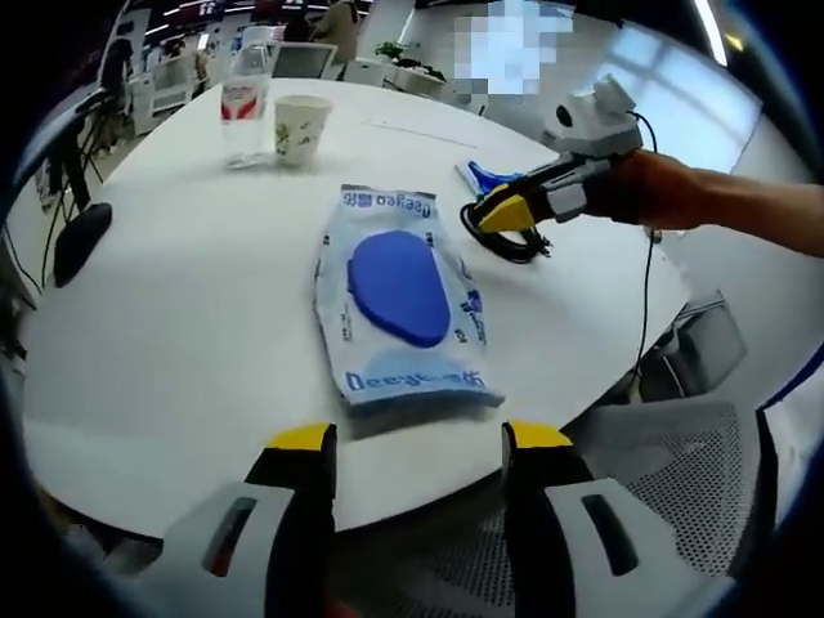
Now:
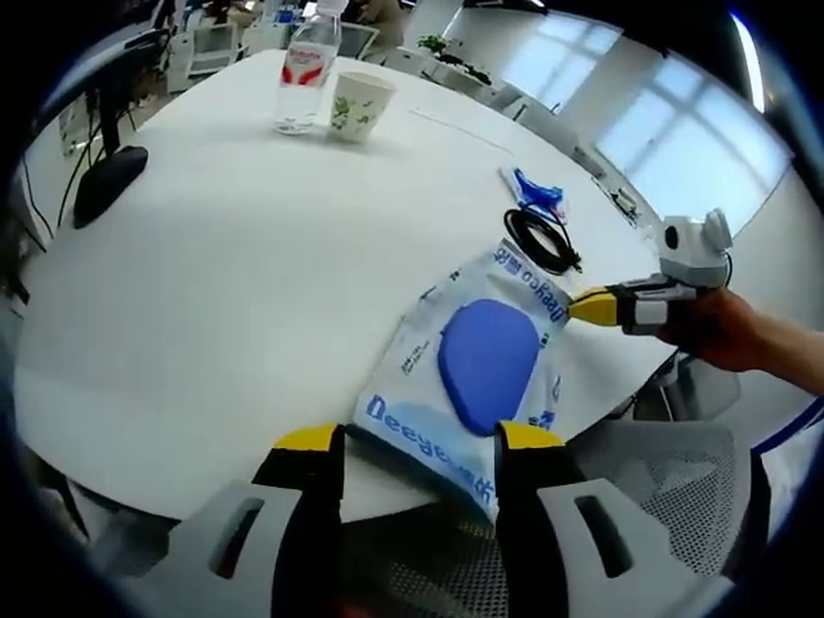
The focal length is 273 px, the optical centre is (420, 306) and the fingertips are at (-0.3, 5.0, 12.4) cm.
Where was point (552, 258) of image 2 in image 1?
[517, 247]
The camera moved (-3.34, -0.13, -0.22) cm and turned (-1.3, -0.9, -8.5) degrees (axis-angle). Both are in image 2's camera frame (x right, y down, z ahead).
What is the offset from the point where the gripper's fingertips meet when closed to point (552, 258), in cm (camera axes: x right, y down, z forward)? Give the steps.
Match in image 1: (517, 247)
Lens distortion: too large to triangulate
Depth by eye ≈ 29.7 cm
Right of the camera ≈ 16.0 cm
Down from the camera ≈ -5.9 cm
Offset = (right, down, depth) - fingertips = (16.0, -5.9, 29.7) - (-0.3, 5.0, 12.4) = (16.3, -10.9, 17.3) cm
Between the fingers? no
